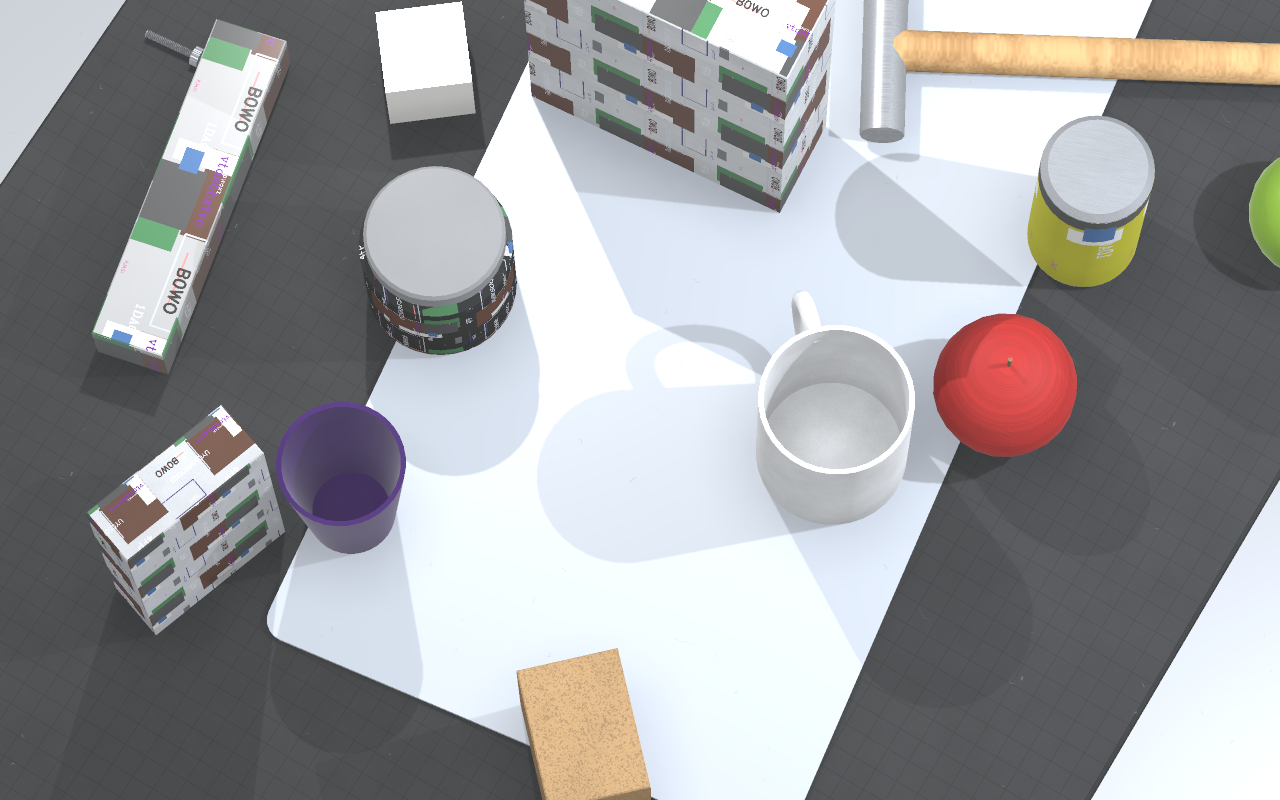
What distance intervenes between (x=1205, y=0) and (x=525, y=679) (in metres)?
0.611

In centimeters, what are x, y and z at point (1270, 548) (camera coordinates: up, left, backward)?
(-10.9, -46.3, -365.8)

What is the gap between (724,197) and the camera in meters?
2.997

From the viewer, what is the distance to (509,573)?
2.927m

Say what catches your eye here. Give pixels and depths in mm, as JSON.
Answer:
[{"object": "bolt", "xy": [178, 47], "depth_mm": 3023}, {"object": "jar", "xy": [438, 260], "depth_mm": 2882}]

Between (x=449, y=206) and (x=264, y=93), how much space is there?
6.39 inches

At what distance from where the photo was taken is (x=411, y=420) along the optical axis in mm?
2956

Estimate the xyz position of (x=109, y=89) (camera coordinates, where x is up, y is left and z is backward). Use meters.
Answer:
(0.188, 0.322, -3.024)

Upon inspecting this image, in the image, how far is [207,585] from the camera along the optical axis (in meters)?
2.913

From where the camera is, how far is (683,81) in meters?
2.865

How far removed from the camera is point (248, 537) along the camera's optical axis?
2.894m

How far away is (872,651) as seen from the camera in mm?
2914

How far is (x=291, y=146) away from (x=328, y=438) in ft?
0.702

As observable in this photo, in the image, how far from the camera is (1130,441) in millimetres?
2951

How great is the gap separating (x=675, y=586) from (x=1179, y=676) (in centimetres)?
80.3
